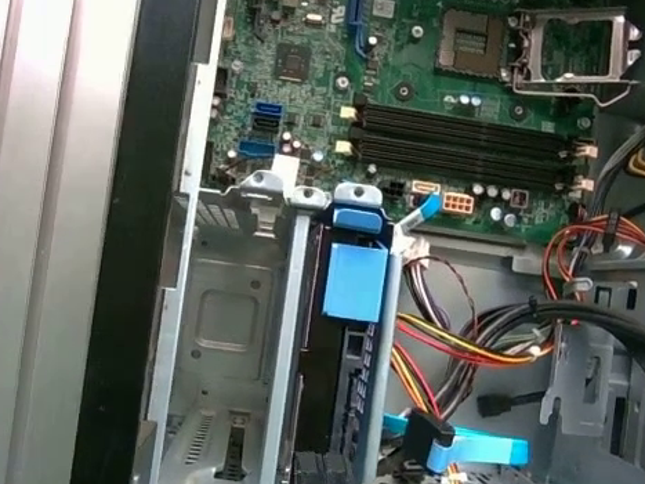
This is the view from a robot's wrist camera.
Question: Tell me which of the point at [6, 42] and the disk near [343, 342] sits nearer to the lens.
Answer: the disk near [343, 342]

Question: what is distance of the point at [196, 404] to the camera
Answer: 13.1 inches

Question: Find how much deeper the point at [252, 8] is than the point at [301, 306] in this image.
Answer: 5.5 inches

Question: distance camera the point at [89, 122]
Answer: 13.5 inches

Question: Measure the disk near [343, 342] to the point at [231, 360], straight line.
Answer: 6.3 inches

